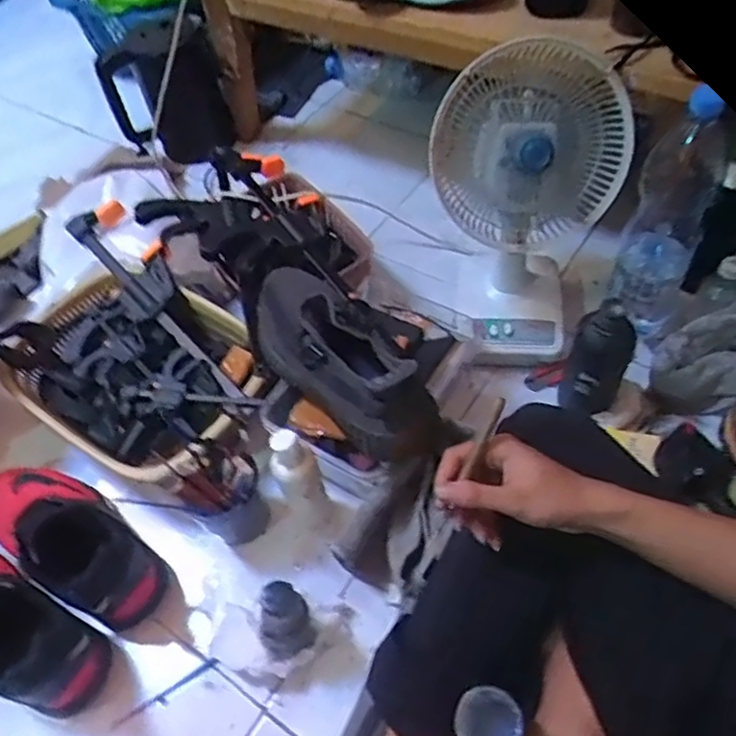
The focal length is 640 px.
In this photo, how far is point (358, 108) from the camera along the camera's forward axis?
1.250m

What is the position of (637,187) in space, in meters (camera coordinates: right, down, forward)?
(0.322, -0.215, 0.762)

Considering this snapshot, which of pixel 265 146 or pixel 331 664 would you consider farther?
pixel 265 146

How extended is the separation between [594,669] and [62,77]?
1.428m

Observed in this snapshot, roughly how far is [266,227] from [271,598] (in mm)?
494

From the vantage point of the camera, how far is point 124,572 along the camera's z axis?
65.4cm

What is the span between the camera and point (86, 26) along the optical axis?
1.251 meters

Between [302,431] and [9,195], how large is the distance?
0.809 m

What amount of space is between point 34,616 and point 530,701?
468 mm

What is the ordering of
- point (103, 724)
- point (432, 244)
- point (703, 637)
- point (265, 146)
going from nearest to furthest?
1. point (703, 637)
2. point (103, 724)
3. point (432, 244)
4. point (265, 146)

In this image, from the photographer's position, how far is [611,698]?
0.531 metres

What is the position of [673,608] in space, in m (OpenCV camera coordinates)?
(0.245, 0.193, 0.512)

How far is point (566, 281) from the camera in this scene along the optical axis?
3.127ft

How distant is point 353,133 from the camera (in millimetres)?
1297

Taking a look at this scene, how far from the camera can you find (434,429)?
0.679m

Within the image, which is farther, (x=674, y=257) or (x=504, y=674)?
(x=674, y=257)

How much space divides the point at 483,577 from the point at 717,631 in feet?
0.604

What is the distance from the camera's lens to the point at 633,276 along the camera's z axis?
31.74 inches

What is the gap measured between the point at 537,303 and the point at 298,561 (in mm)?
455

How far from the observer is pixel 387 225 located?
98.0 centimetres

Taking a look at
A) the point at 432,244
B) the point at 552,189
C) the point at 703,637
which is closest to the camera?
the point at 703,637

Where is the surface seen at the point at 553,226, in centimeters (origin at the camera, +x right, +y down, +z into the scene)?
(22.5, -17.1, 77.2)

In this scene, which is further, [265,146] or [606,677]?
[265,146]
